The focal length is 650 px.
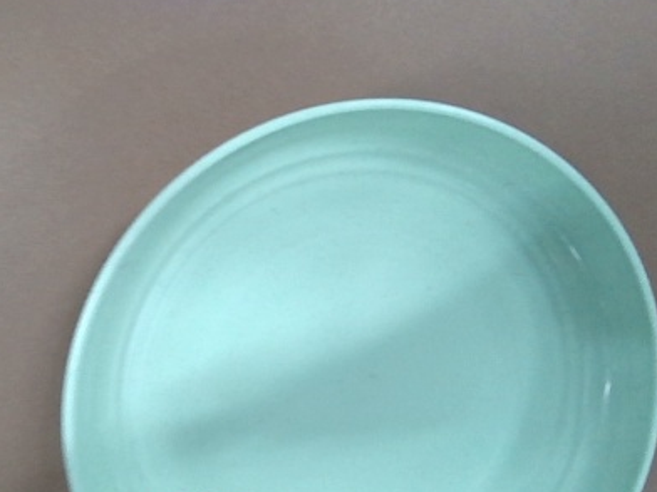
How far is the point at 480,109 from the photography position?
23.7 cm

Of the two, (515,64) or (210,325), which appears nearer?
(210,325)

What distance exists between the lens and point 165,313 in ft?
0.669

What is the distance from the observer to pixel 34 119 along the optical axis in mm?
200

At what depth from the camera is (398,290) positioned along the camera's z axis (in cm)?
22.8

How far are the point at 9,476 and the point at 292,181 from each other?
0.138 m

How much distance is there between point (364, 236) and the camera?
0.733ft

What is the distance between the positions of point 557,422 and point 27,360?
0.619 ft

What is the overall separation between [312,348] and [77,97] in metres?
0.113

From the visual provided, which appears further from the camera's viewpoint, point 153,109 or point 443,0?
point 443,0

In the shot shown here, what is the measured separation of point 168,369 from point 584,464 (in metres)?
0.154

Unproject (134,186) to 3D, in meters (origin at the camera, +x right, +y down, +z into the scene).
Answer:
(-0.063, -0.019, 0.209)

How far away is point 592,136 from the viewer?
0.814 feet

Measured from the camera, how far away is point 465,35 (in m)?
0.234

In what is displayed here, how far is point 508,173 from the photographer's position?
0.222 metres

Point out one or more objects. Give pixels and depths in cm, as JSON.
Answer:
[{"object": "mint-green plate", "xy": [382, 384], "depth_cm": 22.9}]

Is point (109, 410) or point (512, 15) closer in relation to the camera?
point (109, 410)

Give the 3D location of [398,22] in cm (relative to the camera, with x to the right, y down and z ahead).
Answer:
(2.2, -7.4, 22.8)
